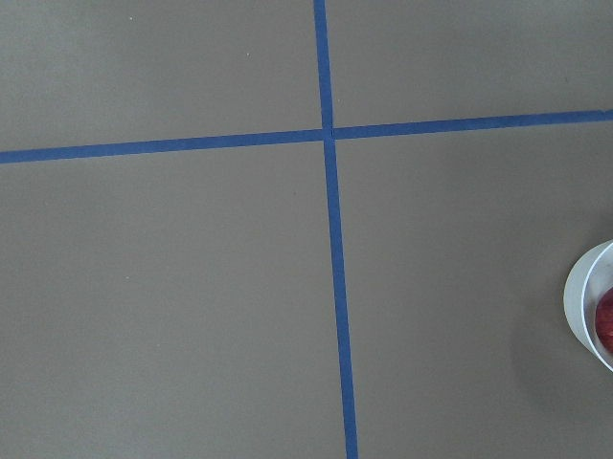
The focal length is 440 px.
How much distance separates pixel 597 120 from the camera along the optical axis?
0.377m

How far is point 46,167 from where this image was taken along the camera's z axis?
377 millimetres

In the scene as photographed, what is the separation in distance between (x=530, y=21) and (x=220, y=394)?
412 mm

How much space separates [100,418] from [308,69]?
34.4 centimetres

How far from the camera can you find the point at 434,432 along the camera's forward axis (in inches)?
14.69

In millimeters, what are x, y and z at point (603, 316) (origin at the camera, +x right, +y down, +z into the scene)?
(241, 69, 358)

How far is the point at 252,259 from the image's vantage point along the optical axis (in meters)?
0.376

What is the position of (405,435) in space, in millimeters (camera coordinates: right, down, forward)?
(83, 172, 373)

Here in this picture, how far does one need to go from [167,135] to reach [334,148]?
0.468 feet

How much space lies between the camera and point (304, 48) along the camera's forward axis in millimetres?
378

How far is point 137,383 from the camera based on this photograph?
0.374 meters

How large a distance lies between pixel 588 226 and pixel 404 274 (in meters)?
0.161

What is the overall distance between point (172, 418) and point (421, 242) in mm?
257

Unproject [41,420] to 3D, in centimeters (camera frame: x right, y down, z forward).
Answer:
(-22.4, 16.0, 37.4)

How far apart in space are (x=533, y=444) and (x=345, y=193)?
0.867 feet

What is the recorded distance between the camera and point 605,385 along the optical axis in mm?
373

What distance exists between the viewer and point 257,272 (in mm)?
375

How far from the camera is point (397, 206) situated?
0.376 m
